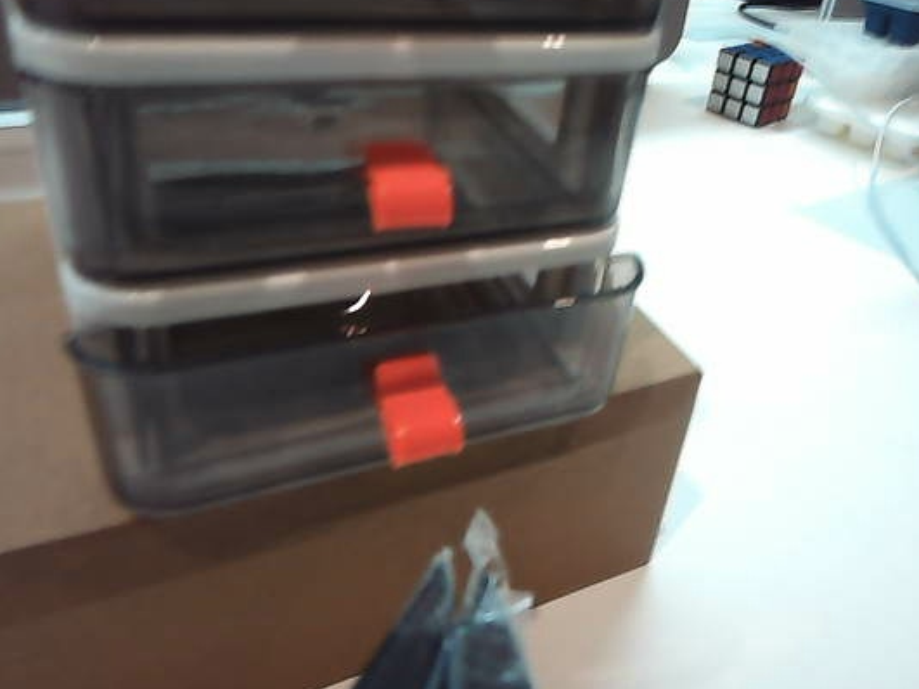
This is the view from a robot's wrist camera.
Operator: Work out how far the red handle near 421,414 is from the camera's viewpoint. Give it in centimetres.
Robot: about 18.3 cm
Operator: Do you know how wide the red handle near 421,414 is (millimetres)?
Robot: about 18 mm
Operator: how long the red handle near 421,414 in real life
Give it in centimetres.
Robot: about 2.6 cm
